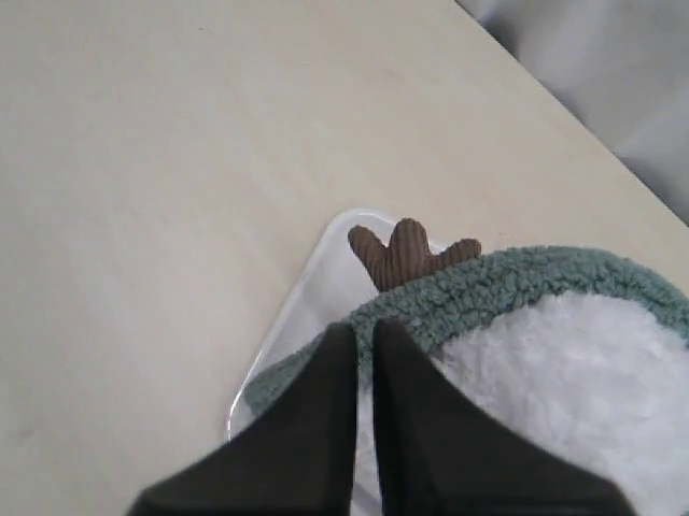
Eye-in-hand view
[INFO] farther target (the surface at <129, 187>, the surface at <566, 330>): the surface at <129, 187>
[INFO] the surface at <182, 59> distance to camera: 44cm
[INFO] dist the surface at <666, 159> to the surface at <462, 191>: 18cm
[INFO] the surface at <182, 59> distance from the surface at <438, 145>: 22cm
